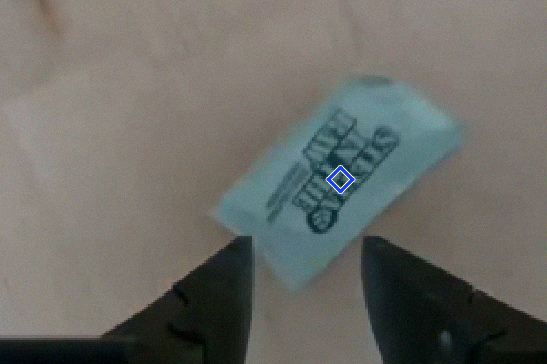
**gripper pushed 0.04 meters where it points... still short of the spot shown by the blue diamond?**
No

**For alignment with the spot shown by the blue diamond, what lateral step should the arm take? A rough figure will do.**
I'd say 0.01 meters right.

